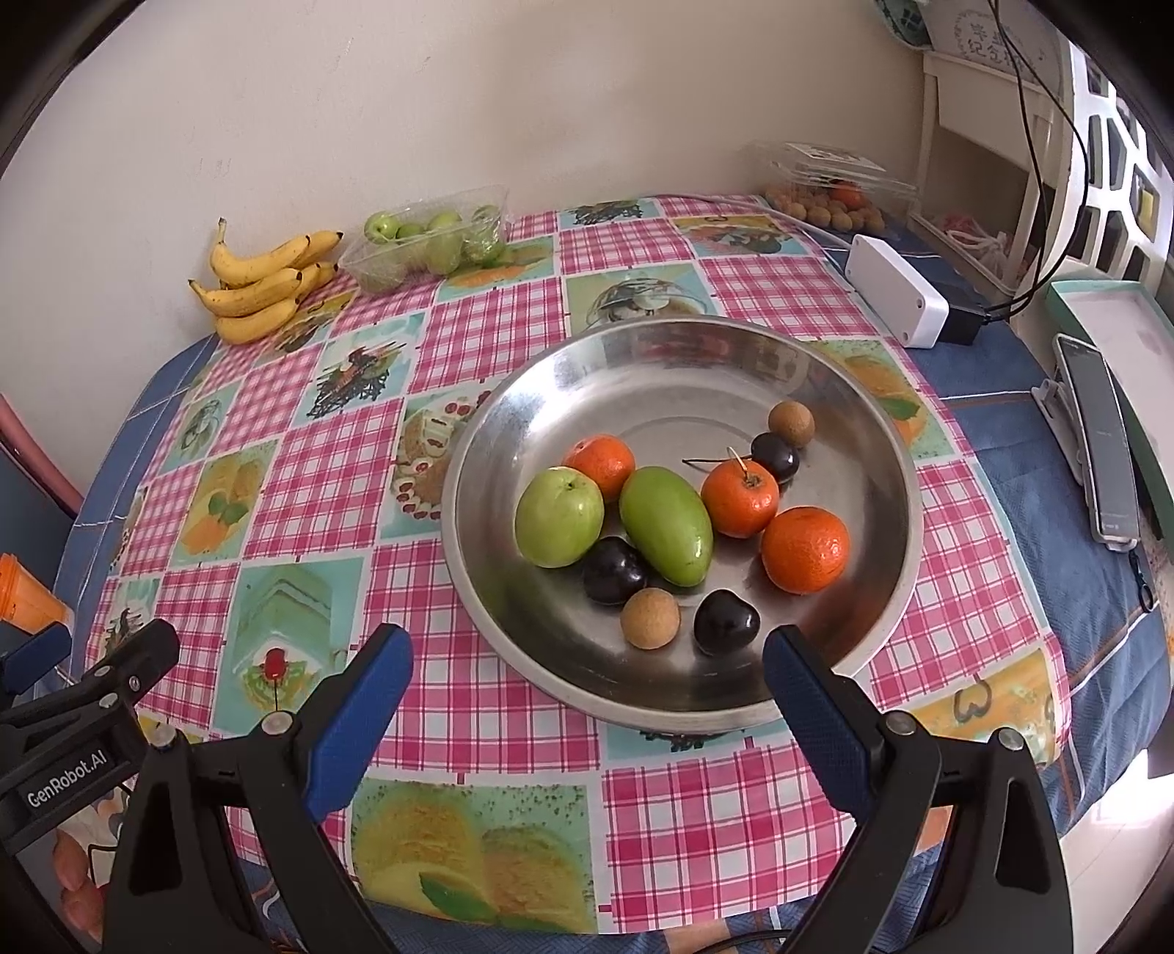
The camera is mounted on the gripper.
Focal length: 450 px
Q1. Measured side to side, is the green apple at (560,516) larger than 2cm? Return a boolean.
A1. True

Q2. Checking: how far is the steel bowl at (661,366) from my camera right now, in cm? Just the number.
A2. 26.7

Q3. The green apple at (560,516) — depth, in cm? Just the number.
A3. 17.6

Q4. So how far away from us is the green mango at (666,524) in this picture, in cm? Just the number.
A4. 18.2

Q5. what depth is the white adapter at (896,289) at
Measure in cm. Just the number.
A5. 25.5

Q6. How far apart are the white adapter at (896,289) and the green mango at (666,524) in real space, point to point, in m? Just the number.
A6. 0.278

